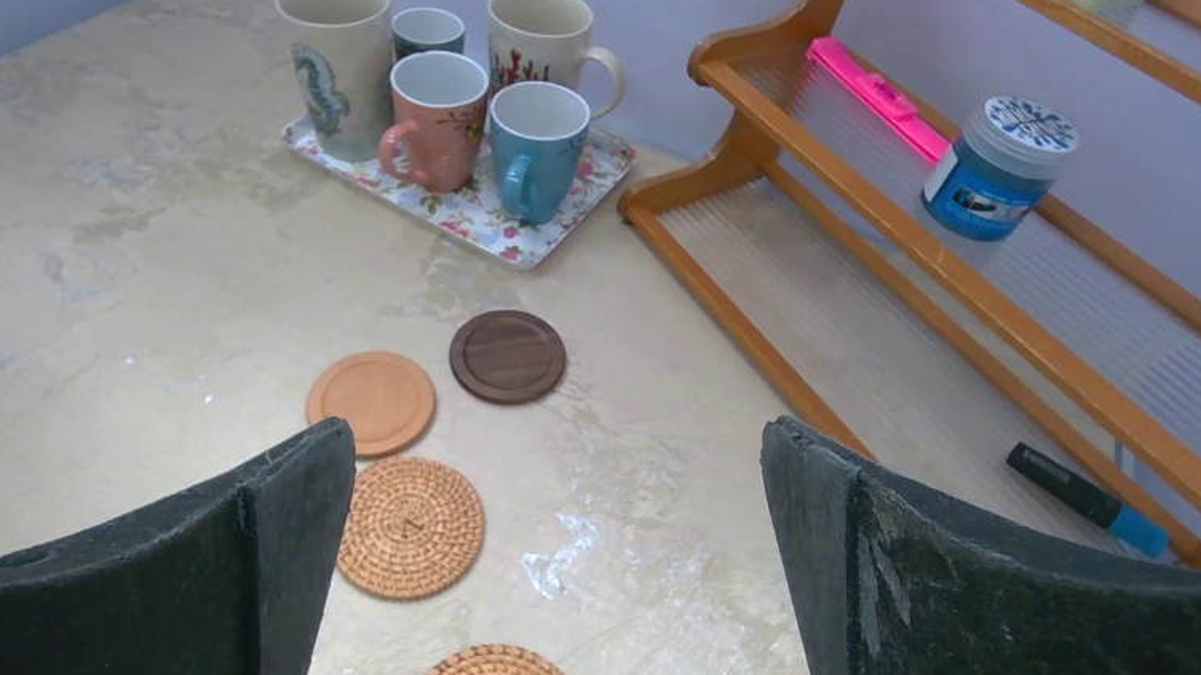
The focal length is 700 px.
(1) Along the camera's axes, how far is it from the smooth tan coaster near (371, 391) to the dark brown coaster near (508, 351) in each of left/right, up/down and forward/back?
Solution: right: 10cm, then up: 3cm, then forward: 4cm
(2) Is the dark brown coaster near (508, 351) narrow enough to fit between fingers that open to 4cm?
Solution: no
